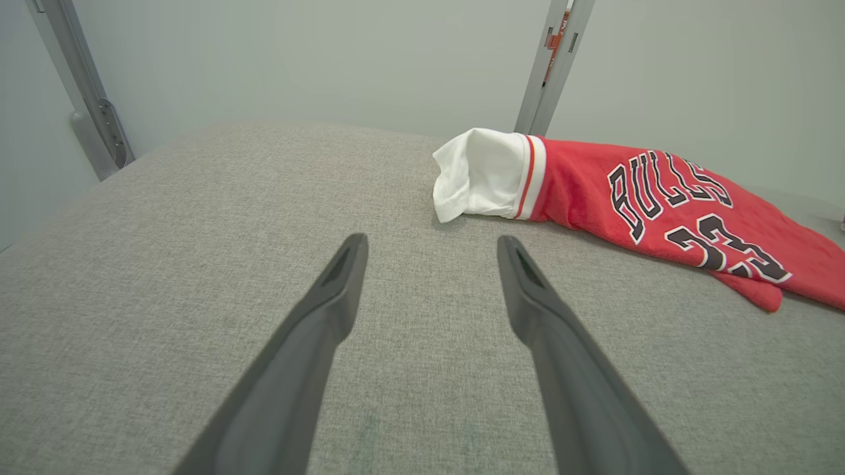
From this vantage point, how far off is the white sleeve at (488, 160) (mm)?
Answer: 259mm
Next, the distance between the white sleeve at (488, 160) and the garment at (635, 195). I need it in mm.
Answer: 147mm
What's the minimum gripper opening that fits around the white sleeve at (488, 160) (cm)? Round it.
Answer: 8cm
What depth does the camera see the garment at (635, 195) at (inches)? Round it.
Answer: 11in
